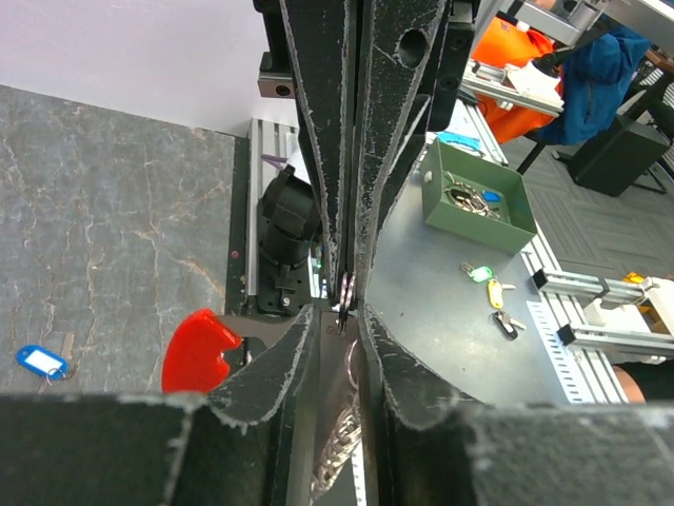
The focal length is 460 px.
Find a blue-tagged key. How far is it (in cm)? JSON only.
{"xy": [36, 358], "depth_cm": 43.8}
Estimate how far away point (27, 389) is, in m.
0.42
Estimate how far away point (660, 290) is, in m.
0.85
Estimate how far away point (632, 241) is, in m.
2.72
